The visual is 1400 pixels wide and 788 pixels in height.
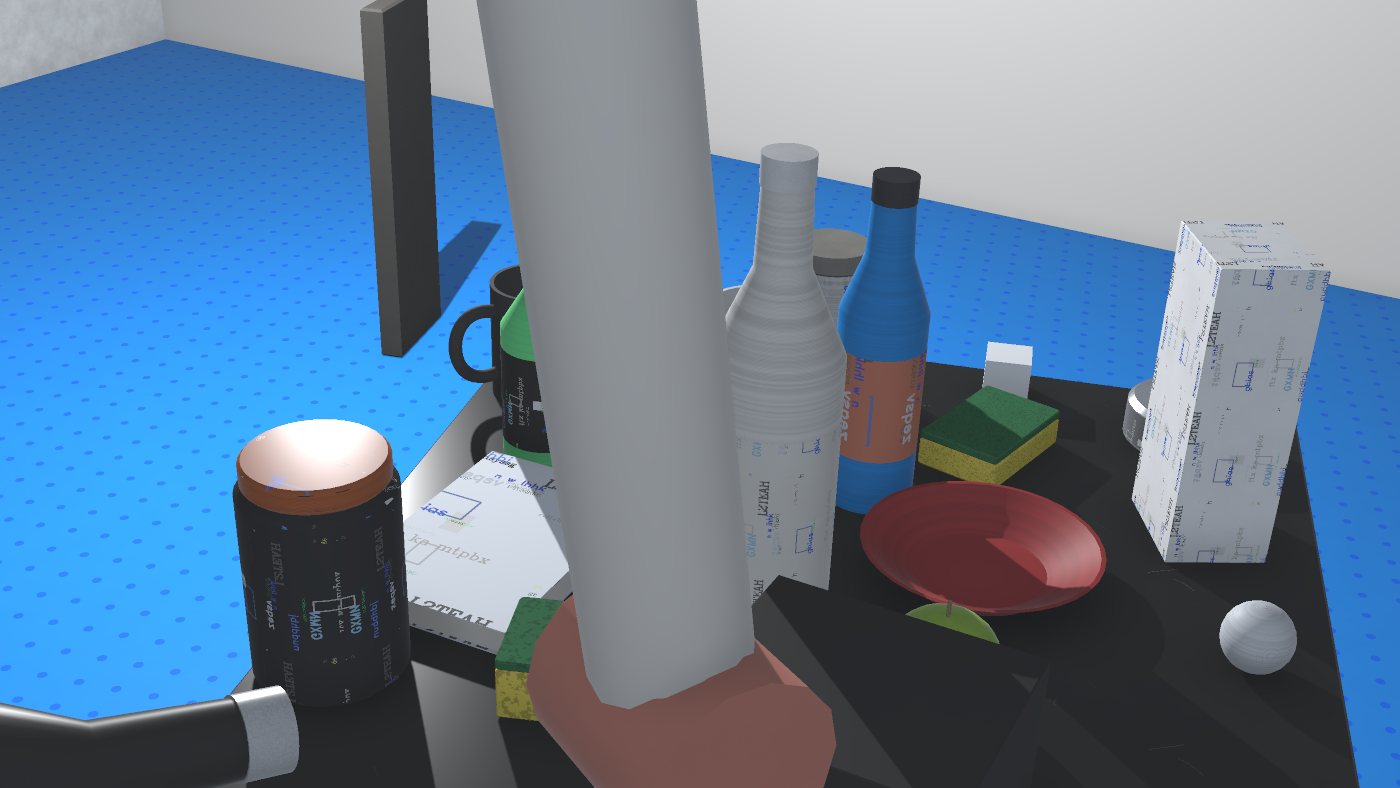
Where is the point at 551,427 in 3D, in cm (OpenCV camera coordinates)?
(-5.2, 1.2, 57.5)

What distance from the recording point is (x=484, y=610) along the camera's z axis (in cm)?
96.0

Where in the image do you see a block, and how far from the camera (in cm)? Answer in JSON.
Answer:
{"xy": [1008, 368], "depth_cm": 124.3}

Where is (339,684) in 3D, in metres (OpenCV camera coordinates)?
(-0.197, 0.158, 0.891)

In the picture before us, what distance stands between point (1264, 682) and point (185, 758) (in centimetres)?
65.3

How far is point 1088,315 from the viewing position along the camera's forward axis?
3180 millimetres

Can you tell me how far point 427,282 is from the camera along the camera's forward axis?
117.46 inches

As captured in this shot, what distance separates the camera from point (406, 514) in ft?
3.560

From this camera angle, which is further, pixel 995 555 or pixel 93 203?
pixel 93 203

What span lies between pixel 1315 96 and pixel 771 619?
108.68 inches

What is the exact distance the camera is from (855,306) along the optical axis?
1.048 metres

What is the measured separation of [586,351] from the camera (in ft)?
1.767

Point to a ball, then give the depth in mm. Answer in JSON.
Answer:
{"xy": [1258, 637], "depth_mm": 934}

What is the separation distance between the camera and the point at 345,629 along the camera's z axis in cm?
87.7

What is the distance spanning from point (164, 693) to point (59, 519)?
484 mm

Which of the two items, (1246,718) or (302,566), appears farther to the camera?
(1246,718)

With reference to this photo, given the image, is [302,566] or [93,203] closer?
[302,566]

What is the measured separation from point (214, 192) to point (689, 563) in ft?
10.700

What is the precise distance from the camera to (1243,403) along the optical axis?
101.0 cm
